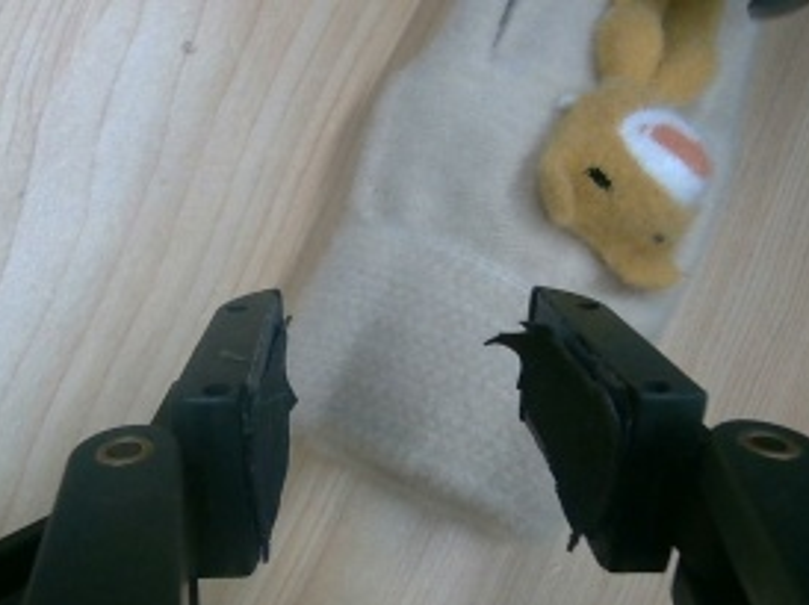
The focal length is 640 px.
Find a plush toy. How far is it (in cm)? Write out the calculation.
Location: (627, 163)
Opposite edges: (552, 135), (702, 146)
Apparent size = √((702 − 552)² + (146 − 135)²) = 150 px
Physical size ≈ 3.2 cm
Distance from the camera = focal length × physical size / apparent size = 640 × 3.2 / 150 = 13.7 cm
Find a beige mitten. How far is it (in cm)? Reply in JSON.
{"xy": [444, 243], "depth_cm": 16.4}
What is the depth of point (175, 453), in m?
0.07
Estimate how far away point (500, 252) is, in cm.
16.2
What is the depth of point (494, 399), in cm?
16.1
